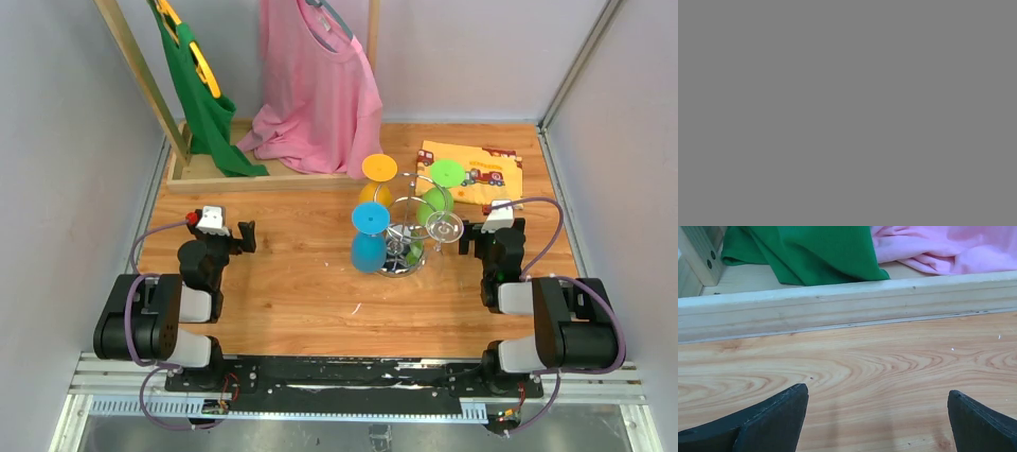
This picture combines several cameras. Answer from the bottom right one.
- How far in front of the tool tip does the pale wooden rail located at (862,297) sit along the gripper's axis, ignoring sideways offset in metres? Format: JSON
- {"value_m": 0.14}
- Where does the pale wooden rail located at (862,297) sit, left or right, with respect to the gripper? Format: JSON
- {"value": "left"}
